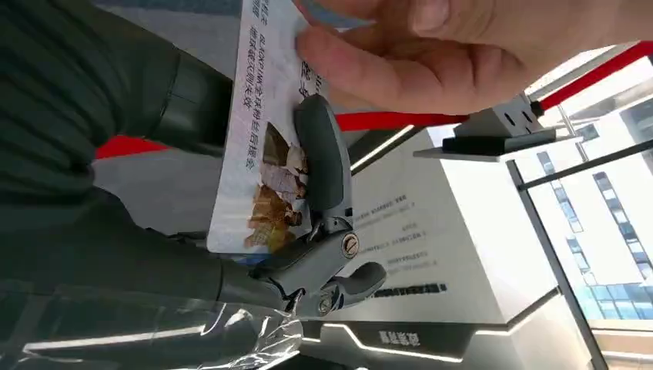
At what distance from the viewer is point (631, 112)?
2.80 metres

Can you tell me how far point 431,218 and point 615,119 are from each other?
5.920 feet

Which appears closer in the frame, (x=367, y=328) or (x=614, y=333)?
(x=614, y=333)

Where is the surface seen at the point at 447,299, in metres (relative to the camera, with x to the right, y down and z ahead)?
(1.129, 1.051, 3.113)

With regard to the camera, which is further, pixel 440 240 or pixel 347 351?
pixel 347 351

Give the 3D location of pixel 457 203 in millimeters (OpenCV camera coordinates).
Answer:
(1134, 135, 2893)

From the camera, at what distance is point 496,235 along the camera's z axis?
9.908ft

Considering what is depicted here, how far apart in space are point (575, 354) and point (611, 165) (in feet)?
5.72

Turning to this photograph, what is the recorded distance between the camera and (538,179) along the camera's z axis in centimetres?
339.4

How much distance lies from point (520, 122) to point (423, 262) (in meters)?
2.46

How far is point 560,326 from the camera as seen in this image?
3047mm

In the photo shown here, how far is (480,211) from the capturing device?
9.894ft

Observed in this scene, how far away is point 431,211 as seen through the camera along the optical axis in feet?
10.28

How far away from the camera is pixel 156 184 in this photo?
298.5 cm

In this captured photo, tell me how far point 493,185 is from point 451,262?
0.90m

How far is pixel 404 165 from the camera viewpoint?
332.5cm

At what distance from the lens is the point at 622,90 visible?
9.349 ft

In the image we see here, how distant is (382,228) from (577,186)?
1938 mm

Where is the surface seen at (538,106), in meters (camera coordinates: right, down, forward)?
(0.814, -0.312, 1.273)

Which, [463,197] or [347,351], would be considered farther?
[347,351]

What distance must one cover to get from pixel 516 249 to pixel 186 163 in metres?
3.08
